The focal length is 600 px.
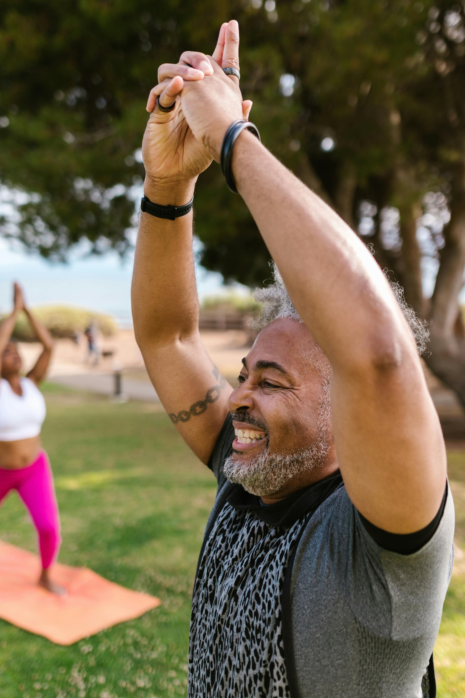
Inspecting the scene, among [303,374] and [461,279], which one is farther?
[461,279]

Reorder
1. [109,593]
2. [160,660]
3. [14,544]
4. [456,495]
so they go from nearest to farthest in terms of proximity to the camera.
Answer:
[160,660] → [109,593] → [14,544] → [456,495]

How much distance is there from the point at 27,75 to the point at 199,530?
23.0 feet

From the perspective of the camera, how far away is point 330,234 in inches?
37.3

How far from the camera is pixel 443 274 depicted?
1025 centimetres

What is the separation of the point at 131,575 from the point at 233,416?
13.3 ft

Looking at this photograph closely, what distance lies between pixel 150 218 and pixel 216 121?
51 cm

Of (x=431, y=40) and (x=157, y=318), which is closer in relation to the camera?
(x=157, y=318)

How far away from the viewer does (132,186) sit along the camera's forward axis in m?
9.45

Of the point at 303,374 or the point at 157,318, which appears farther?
the point at 157,318

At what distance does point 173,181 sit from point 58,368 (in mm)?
21480

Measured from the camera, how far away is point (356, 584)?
3.61ft

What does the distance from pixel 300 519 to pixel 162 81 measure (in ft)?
3.40

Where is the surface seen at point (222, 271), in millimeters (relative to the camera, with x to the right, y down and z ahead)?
(-202, -1570, 12316)

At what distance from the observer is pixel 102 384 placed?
18.4 meters

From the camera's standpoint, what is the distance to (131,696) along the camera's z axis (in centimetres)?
349

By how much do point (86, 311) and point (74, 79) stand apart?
21.6 m

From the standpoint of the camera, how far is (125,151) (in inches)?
318

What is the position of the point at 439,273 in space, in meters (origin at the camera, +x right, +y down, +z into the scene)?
(3.59, -1.32, 10.34)

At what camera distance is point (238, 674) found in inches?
52.7

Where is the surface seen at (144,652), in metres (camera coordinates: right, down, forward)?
(-0.57, 1.98, 3.93)

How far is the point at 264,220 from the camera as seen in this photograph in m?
1.01

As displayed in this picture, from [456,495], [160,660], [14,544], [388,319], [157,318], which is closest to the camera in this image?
[388,319]
